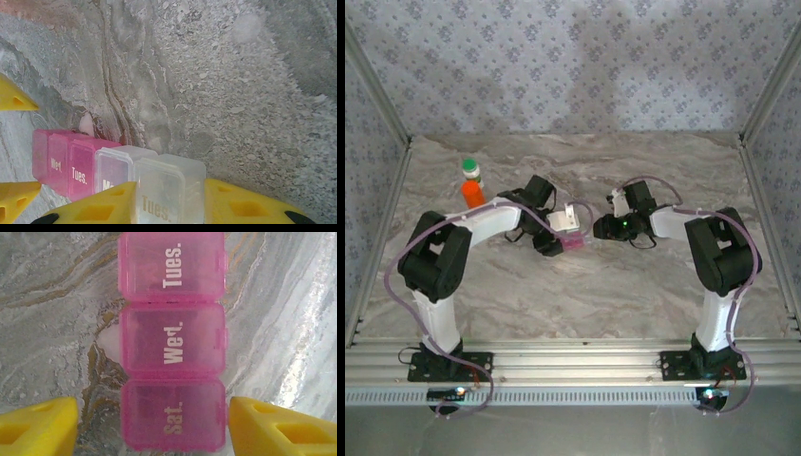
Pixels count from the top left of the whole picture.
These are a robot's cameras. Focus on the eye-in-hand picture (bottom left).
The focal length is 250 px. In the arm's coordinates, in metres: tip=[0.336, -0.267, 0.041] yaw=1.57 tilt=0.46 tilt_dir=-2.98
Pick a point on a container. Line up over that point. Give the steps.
Container: at (172, 342)
Spot straight below the gripper: (152, 411)
Error right in the picture ≈ 0.007 m
Error up in the picture ≈ 0.025 m
Picture right, in the arm's axes = (cos(yaw), sin(yaw)) = (cos(1.57), sin(1.57)) = (0.001, 1.000)
Picture up, in the arm's axes = (-sin(yaw), cos(yaw)) = (-1.000, 0.001)
Move = error right · picture right + error up · picture up = 0.007 · (0.001, 1.000) + 0.025 · (-1.000, 0.001) = (-0.025, 0.007) m
Target = tip + move = (0.336, -0.267) + (-0.025, 0.007) = (0.311, -0.260) m
Length of the move = √((-0.025)² + 0.007²) = 0.026 m
Already lined up (within 0.02 m)? 0.026 ≥ 0.02, so no
